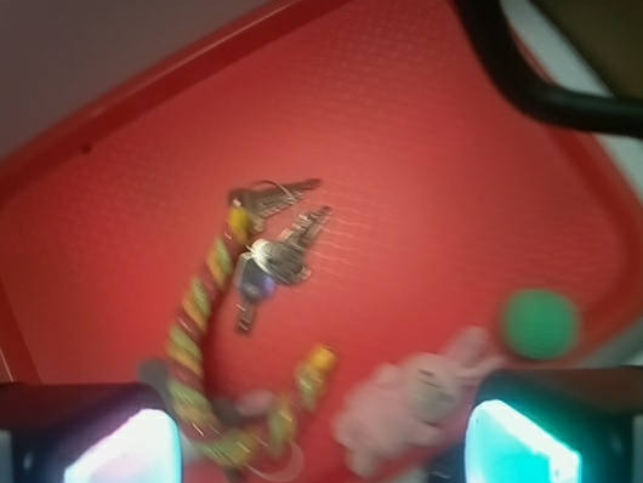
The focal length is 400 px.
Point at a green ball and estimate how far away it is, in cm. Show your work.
Location: (541, 320)
Edges: (502, 324), (579, 324)
Apparent size = 579 - 502 = 77 px
True size ≈ 4.2 cm
Distance from the camera = focal length · true size / apparent size = 400 · 4.2 / 77 = 21.8 cm
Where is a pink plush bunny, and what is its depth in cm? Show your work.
Location: (396, 410)
Edges: (401, 363), (439, 442)
Apparent size = √((439 - 401)² + (442 - 363)²) = 88 px
True size ≈ 4.8 cm
Distance from the camera = focal length · true size / apparent size = 400 · 4.8 / 88 = 21.8 cm
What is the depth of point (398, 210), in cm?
26.0
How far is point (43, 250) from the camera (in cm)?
27.3
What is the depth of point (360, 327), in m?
0.250
